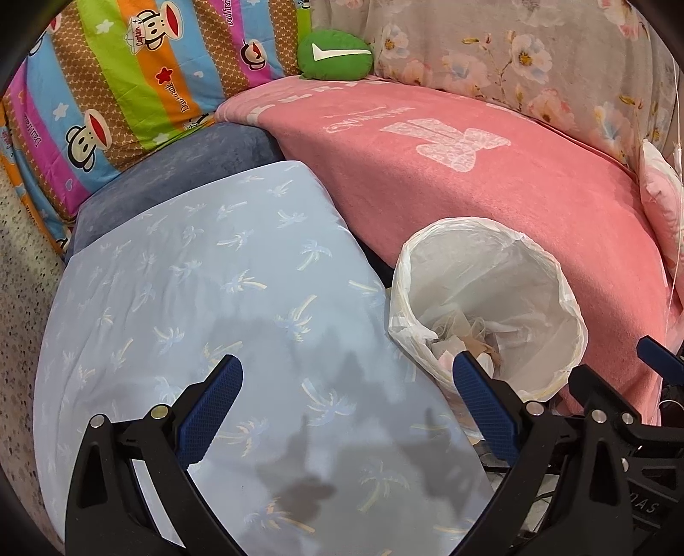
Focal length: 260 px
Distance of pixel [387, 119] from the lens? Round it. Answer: 52 cm
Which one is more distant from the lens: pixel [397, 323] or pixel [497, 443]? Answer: Pixel [397, 323]
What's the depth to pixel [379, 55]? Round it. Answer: 84 cm
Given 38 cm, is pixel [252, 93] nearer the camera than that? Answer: No
